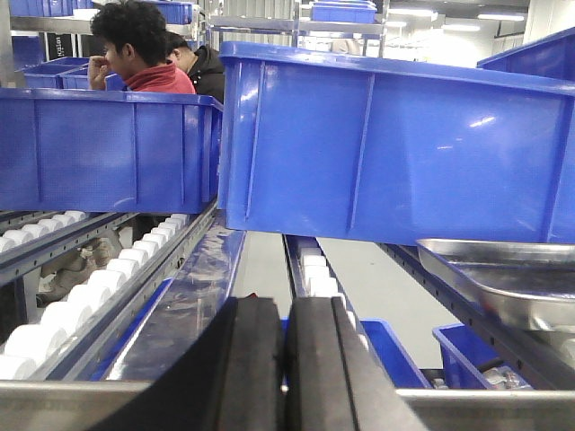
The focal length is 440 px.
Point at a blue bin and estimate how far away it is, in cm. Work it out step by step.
Pixel: (122, 152)
Opposite edges: (108, 210), (111, 92)
Apparent span = √((111 - 108)² + (210 - 92)²) = 118 px
Real span ≈ 17.5 cm
Distance = focal length × real span / apparent span = 440 × 17.5 / 118 = 65.3 cm
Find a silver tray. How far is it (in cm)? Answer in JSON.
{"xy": [522, 282], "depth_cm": 37.8}
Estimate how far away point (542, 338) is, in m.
0.278
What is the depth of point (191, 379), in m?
0.073
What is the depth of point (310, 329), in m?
0.088
